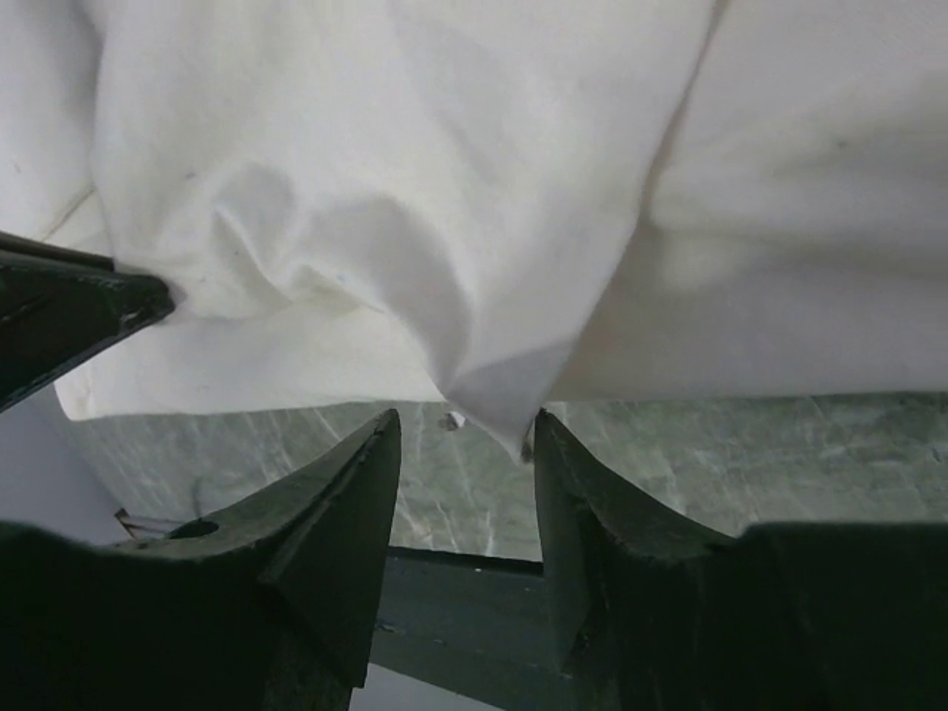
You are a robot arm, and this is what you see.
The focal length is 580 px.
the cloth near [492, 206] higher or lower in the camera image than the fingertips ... higher
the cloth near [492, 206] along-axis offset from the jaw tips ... 1 inch
